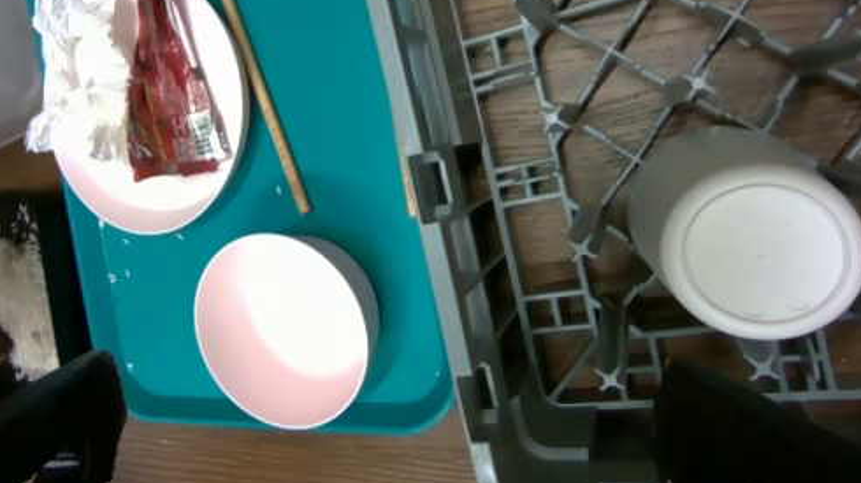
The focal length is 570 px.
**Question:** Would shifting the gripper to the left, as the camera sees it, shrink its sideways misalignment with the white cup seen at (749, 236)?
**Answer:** no

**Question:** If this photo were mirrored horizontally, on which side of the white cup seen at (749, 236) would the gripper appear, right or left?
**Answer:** right

